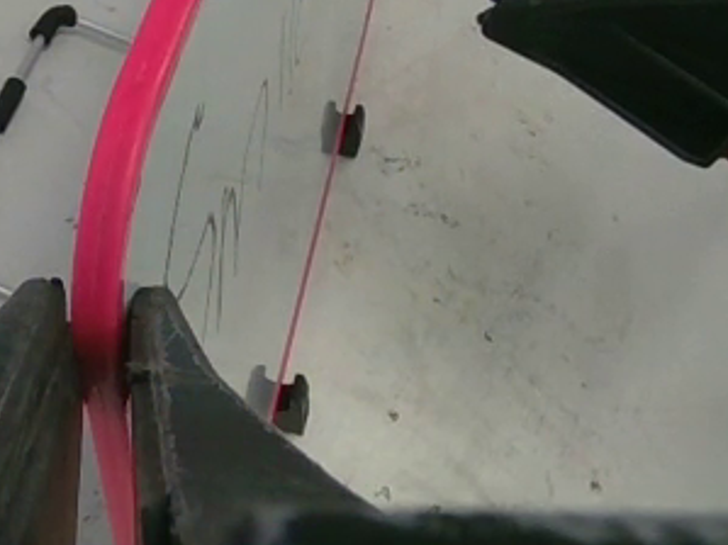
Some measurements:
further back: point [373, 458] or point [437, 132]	point [437, 132]
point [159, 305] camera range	5 in
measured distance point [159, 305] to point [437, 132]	19 in
